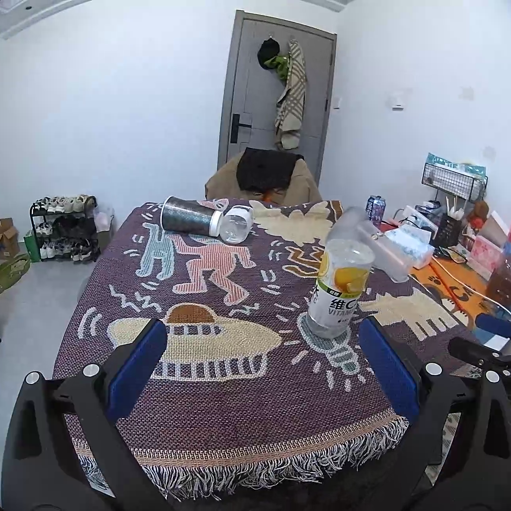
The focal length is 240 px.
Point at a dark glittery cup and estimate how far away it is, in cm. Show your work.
Location: (182, 215)
Edges: (188, 233), (193, 201)
Apparent size = sqrt((193 - 188)**2 + (233 - 201)**2) = 32 px
Actual size ~ 7.7 cm
Depth = focal length * actual size / apparent size = 240 * 7.7 / 32 = 57.8 cm
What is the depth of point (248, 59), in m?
1.439
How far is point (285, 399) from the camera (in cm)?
22.9
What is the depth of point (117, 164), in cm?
157.5
